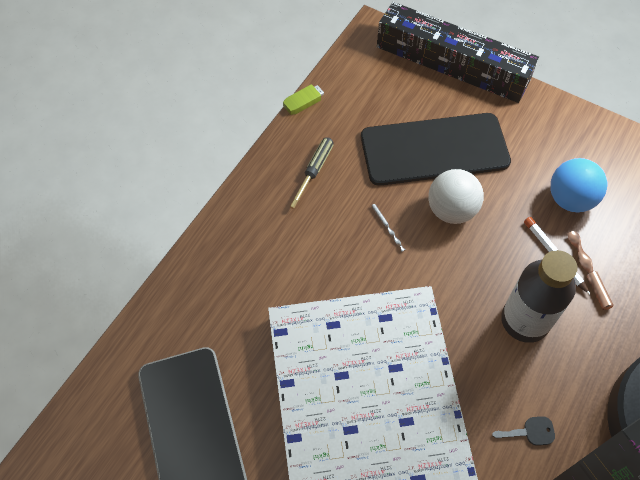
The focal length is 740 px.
Q: Seen from the camera, which is farther off, the spot at pixel (207, 468) or the box at (456, 51)? Answer in a sentence.
A: Of the spot at pixel (207, 468) and the box at (456, 51), the more distant from the viewpoint is the box at (456, 51).
Q: Seen from the camera, which is farther off, the plug at (303, 99) or the spot at pixel (381, 343)? Answer in a sentence.
A: Of the plug at (303, 99) and the spot at pixel (381, 343), the more distant from the viewpoint is the plug at (303, 99).
Q: Seen from the camera, which is farther off, the spot at pixel (548, 90) or the spot at pixel (474, 202)? Answer in a sentence.
A: Of the spot at pixel (548, 90) and the spot at pixel (474, 202), the more distant from the viewpoint is the spot at pixel (548, 90).
Q: Seen from the camera, which is farther off, the spot at pixel (57, 194) or the ball at (578, 185)? Answer in a sentence.
A: Of the spot at pixel (57, 194) and the ball at (578, 185), the more distant from the viewpoint is the spot at pixel (57, 194).
Q: Camera distance of the spot at pixel (152, 277)? Answer in a sentence.
A: Looking through the camera, the spot at pixel (152, 277) is about 76.4 centimetres away.
Q: the depth at the spot at pixel (505, 143)? Answer in a sentence.
A: Along the camera's viewing axis, the spot at pixel (505, 143) is 83.5 centimetres out.
